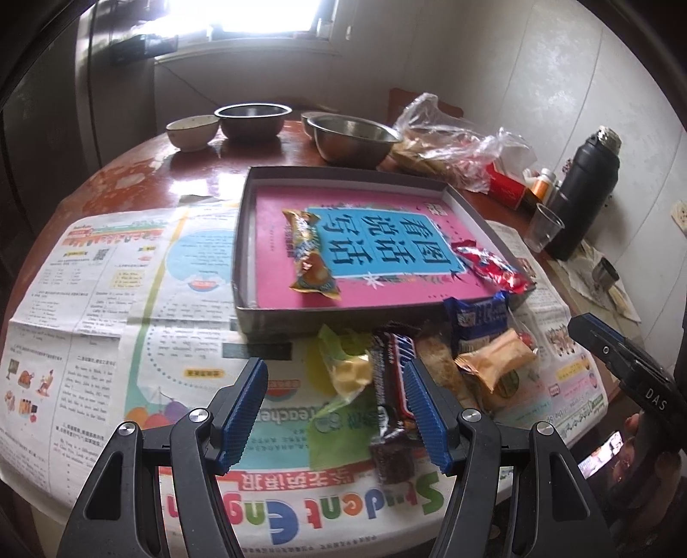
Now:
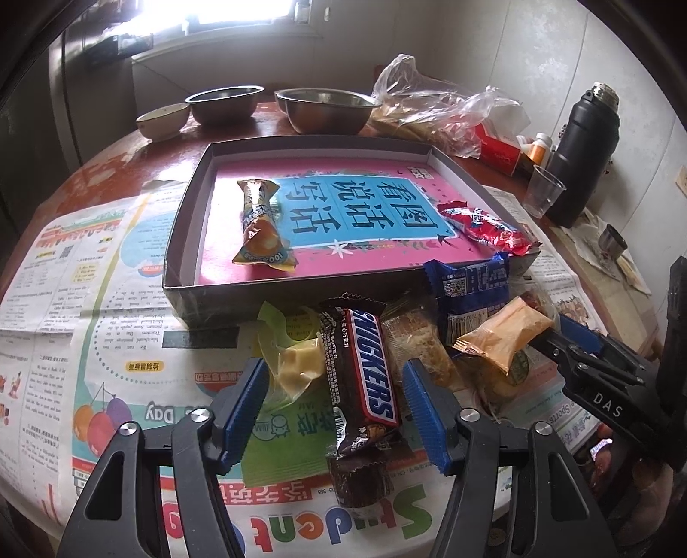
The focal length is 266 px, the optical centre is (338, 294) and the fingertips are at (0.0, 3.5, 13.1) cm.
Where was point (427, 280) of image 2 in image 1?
[446, 312]
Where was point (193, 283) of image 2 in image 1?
[256, 304]
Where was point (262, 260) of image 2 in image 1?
[316, 289]
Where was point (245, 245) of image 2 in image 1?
[302, 275]
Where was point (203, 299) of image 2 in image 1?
[270, 319]
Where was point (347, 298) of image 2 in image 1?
[392, 326]
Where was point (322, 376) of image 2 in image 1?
[371, 383]
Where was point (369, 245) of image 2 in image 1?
[396, 279]
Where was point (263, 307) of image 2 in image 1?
[322, 329]
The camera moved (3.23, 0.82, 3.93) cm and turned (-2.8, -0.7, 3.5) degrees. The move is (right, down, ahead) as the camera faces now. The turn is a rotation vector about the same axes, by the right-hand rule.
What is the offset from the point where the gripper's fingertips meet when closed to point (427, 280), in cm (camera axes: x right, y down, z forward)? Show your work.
Match in image 1: (446, 312)
Lens distortion: too large to triangulate
Estimated depth: about 16.5 cm
Right of the camera: about 5.8 cm
Down from the camera: about -0.9 cm
From the fingertips = (right, down, depth) - fingertips = (5.8, -0.9, 16.5) - (0.0, 3.5, 13.1) = (5.8, -4.4, 3.4) cm
Between the fingers? no
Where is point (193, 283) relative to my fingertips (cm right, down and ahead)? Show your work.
Match in image 1: (256, 304)
Lens distortion: too large to triangulate
Estimated depth: about 15.9 cm
Right of the camera: about -9.7 cm
Down from the camera: about -0.7 cm
From the fingertips = (right, down, depth) - fingertips = (-9.7, -0.7, 15.9) - (0.0, 3.5, 13.1) = (-9.7, -4.2, 2.8) cm
Between the fingers? no
